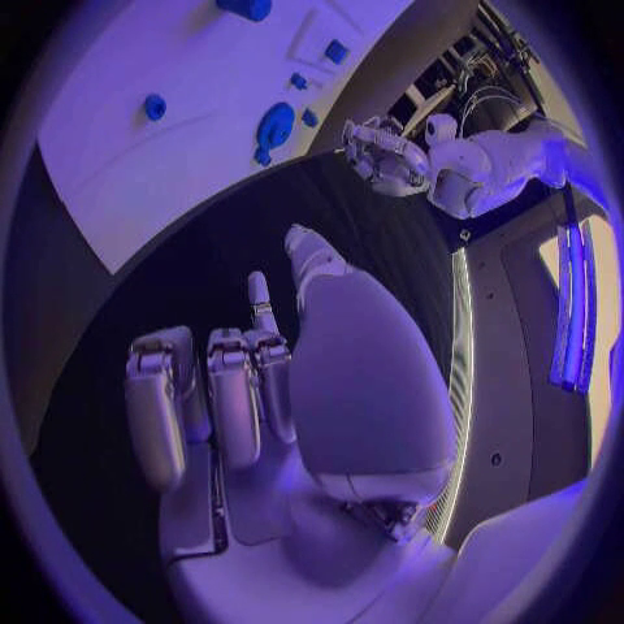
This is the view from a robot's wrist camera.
Measure how much further back the point at 365,196 is relative to the board at 169,169.
Options: 992 millimeters | 463 millimeters

992 millimeters

Measure how much further back the point at 382,211 is relative to the point at 259,122.
Options: 1026 millimeters | 504 millimeters

1026 millimeters

Measure how much further back the point at 454,369 is relative to the point at 239,159.
Options: 1697 millimeters | 705 millimeters | 1094 millimeters

1094 millimeters

Measure how much further back the point at 303,126 is relative to the point at 226,126.
Options: 173 millimeters | 107 millimeters | 66 millimeters | 41 millimeters

107 millimeters

Estimate the true distance between the board at 169,169 and the point at 303,126.
Options: 469 millimeters | 234 millimeters

234 millimeters

how far apart the point at 259,122 and the point at 365,196
Options: 2046 millimeters | 1155 millimeters

1155 millimeters

